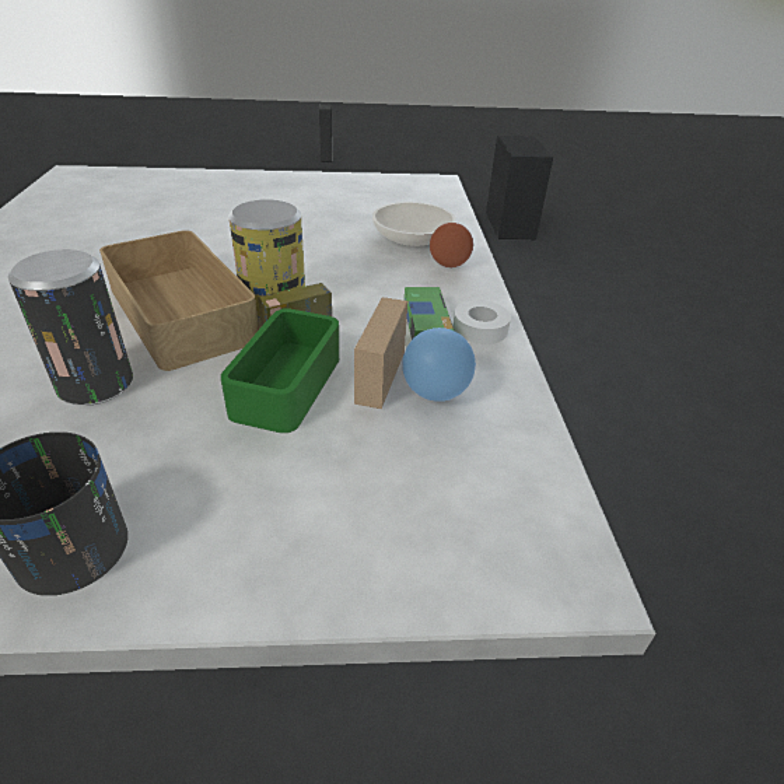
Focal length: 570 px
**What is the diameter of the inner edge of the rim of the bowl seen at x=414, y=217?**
109 millimetres

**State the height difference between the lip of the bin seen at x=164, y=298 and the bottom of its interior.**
48 millimetres

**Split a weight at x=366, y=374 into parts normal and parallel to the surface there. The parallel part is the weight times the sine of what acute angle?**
90°

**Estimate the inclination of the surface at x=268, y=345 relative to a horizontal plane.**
90°

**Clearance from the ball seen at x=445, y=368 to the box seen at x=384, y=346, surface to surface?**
10 millimetres

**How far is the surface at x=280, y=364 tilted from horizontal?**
0°

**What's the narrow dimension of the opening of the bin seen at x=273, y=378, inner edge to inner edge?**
55 millimetres

